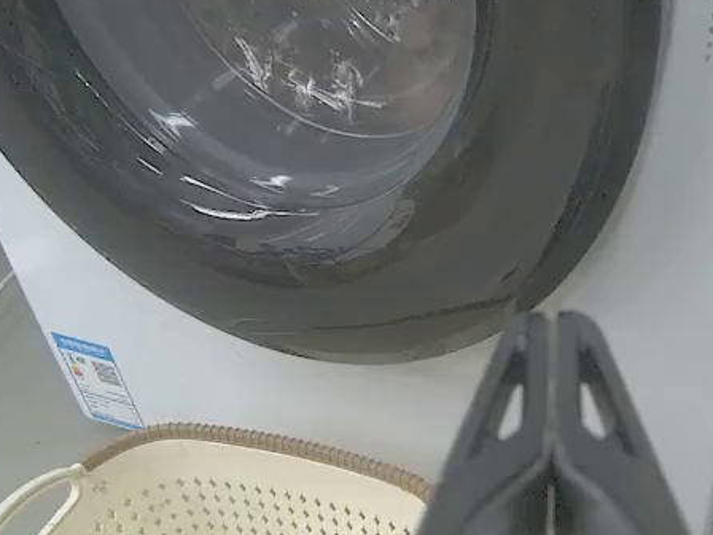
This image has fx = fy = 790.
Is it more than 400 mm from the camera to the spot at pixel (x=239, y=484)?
Yes
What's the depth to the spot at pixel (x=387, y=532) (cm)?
58.6 cm
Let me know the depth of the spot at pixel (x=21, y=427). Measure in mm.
904 mm
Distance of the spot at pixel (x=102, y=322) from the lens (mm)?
732 mm
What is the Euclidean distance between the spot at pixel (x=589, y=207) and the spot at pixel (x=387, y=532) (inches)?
13.0 in
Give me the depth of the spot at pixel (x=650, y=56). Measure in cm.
31.4 cm
